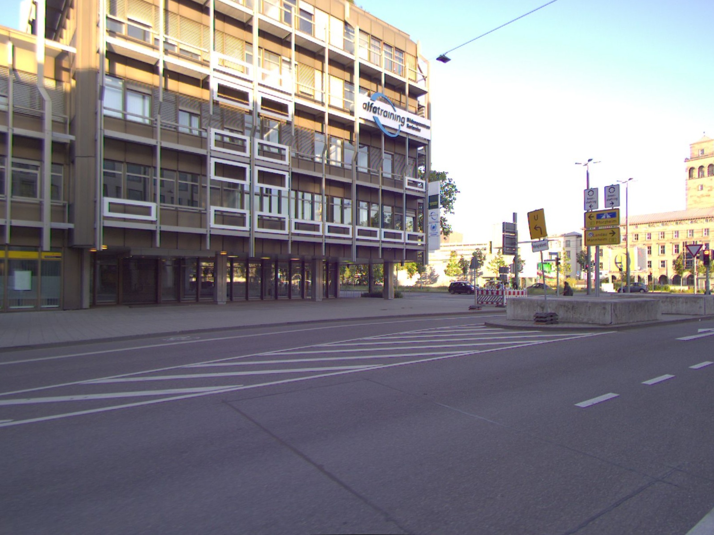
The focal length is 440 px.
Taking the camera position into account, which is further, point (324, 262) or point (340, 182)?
point (324, 262)

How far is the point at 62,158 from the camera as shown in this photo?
22246 mm

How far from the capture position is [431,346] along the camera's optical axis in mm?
9133

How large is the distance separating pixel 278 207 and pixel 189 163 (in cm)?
571

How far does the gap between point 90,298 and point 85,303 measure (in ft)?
13.6

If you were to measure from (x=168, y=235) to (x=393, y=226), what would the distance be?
15.8 metres

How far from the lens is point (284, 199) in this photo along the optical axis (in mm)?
31530

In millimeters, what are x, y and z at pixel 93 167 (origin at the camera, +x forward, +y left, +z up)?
(21000, 12443, 4543)

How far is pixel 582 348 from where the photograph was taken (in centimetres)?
886

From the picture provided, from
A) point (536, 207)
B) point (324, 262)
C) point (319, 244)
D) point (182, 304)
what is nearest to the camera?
point (536, 207)

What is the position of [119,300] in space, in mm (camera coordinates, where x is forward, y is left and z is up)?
(27534, 14705, -1974)

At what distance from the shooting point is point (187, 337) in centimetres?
1137

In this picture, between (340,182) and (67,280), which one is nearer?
(67,280)

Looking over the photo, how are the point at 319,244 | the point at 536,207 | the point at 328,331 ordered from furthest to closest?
the point at 319,244 > the point at 536,207 > the point at 328,331

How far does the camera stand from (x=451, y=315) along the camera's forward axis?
1856cm

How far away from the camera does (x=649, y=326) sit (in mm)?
12932

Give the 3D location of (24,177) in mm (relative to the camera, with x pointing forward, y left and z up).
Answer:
(26001, 19347, 5049)

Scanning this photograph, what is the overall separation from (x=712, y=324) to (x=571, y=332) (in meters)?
6.62

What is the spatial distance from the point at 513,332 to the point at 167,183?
2320 centimetres

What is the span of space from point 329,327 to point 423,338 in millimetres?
4029

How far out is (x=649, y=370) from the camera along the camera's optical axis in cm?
693

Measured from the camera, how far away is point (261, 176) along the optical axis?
26.7m

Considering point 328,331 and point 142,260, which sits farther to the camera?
point 142,260
